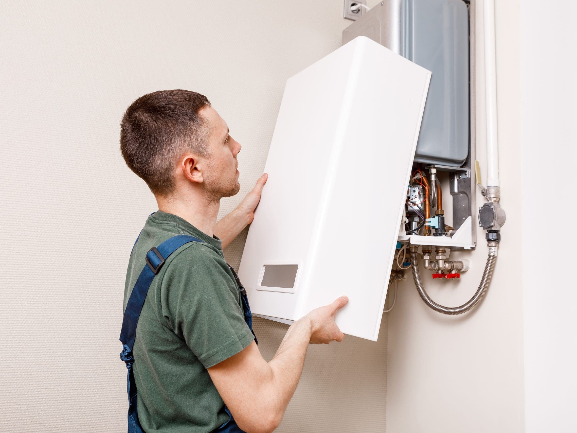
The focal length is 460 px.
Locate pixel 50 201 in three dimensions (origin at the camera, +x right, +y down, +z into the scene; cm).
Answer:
(-69, -4, 134)

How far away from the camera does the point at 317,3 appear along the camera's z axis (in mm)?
1697

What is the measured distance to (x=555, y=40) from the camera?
1284 mm

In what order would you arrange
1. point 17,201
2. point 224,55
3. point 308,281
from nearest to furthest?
1. point 308,281
2. point 17,201
3. point 224,55

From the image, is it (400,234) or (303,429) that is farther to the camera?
(303,429)

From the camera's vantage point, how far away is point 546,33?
1.28 m

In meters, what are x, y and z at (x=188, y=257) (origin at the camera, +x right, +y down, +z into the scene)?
(-0.19, 0.08, 0.90)

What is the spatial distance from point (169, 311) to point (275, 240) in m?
0.44

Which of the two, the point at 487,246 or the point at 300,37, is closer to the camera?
the point at 487,246

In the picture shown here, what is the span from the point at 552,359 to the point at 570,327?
0.33 ft

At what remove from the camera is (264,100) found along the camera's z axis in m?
1.60

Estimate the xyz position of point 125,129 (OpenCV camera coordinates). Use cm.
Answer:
(-39, -21, 111)

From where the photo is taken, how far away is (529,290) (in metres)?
1.19

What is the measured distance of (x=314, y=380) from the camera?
5.29 feet

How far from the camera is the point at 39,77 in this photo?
53.2 inches

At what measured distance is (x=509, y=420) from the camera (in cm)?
120

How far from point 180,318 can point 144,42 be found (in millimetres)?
988

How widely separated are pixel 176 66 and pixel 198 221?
0.66 metres

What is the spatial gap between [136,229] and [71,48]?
57 centimetres

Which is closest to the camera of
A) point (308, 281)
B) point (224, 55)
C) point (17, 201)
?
point (308, 281)

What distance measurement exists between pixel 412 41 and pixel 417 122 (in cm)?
26

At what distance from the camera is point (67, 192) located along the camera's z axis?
53.3 inches
